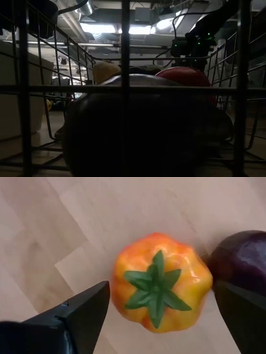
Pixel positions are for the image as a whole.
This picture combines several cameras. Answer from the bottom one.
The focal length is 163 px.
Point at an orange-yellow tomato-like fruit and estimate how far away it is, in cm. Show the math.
Pixel: (157, 288)
Edges: (116, 262), (203, 304)
Size in pixels = √((203 - 116)² + (304 - 262)²) = 97 px
Actual size ≈ 6.9 cm
Depth = focal length × actual size / size in pixels = 163 × 6.9 / 97 = 11.6 cm
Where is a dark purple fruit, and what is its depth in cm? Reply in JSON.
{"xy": [256, 266], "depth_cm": 11.4}
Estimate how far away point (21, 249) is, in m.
0.175
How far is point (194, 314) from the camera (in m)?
0.112
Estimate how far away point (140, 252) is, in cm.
11.6
